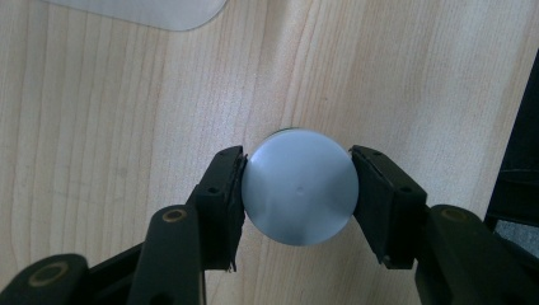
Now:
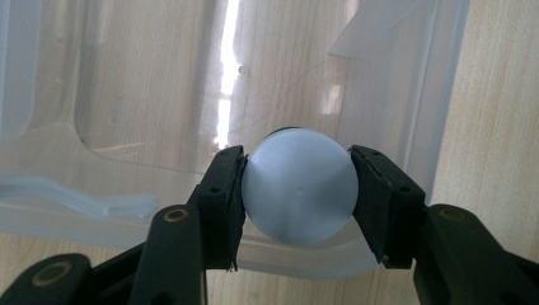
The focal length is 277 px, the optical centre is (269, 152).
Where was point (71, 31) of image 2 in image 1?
out of view
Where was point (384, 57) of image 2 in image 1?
out of view
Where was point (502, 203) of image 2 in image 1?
[454, 74]
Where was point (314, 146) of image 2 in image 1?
moved
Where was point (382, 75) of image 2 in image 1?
out of view
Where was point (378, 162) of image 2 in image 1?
on the gripper
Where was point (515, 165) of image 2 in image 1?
[476, 21]
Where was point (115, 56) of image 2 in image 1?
out of view
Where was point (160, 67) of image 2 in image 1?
out of view
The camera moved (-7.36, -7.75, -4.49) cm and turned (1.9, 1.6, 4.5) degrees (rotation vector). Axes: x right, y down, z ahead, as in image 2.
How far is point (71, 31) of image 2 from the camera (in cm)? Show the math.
Same point in image 1: out of view, so can't triangulate
Depth: about 17.5 cm
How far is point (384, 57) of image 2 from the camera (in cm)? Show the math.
Same point in image 1: out of view, so can't triangulate
Depth: about 17.9 cm
